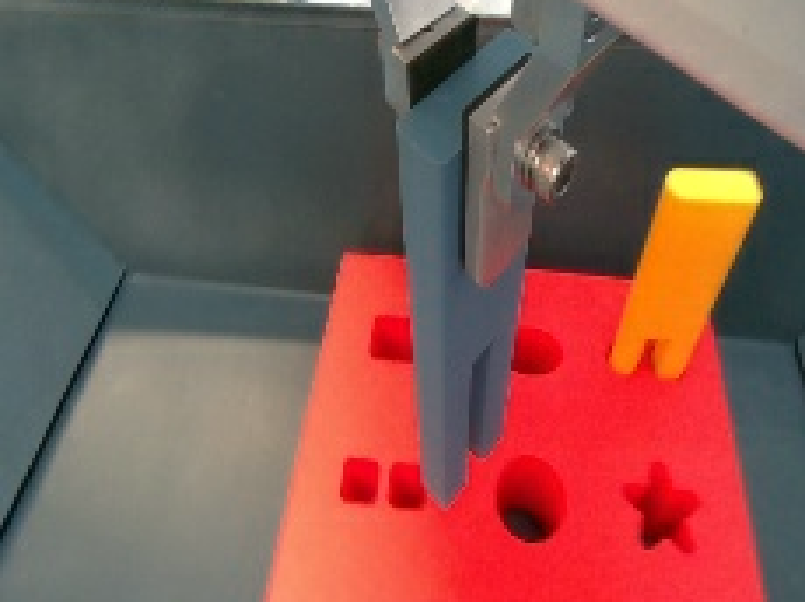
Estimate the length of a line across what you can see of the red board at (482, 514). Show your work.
Actual span ~ 23.0 cm
Edges: (285, 514), (747, 514)
Span in the image = 747 - 285 = 462 px
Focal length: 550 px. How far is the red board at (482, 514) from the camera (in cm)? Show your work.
Distance = focal length * actual span / span in the image = 550 * 23.0 / 462 = 27.4 cm
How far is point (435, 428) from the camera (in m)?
0.200
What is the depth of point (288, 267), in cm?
39.2
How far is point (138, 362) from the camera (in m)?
0.374
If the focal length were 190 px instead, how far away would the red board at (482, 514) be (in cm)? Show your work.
Distance = focal length * actual span / span in the image = 190 * 23.0 / 462 = 9.5 cm
